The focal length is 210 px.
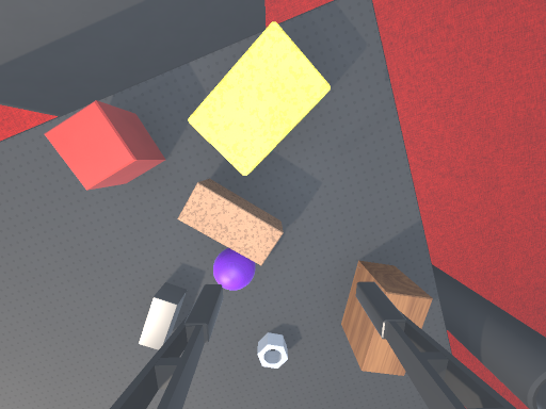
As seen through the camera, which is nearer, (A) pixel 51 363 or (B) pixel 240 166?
(B) pixel 240 166

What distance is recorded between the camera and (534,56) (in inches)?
38.02

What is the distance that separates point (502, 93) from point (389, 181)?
135.4cm

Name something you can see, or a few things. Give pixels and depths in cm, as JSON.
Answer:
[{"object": "ball", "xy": [233, 270], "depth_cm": 19.2}, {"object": "nut", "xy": [272, 356], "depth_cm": 25.5}, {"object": "box", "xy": [231, 221], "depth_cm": 18.5}, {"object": "block", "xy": [363, 328], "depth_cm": 20.6}, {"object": "sponge", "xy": [259, 100], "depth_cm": 16.8}]

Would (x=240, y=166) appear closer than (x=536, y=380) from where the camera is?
Yes

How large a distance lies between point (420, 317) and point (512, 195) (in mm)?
1477

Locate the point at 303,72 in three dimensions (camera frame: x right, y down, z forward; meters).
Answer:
(0.024, -0.104, 0.164)

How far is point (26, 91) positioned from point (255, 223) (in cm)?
86.7

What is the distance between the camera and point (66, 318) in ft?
0.811

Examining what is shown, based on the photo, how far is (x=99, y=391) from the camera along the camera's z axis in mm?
271

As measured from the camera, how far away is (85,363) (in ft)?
0.858

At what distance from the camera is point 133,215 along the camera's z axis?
0.222 metres

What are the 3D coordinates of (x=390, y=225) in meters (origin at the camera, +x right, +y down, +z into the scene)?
(0.130, 0.023, 0.229)

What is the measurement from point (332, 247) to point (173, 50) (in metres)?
0.780

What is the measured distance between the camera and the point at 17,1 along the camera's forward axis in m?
0.375

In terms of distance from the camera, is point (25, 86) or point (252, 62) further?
point (25, 86)

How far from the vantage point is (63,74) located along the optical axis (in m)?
0.580

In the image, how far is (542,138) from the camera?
3.431 ft
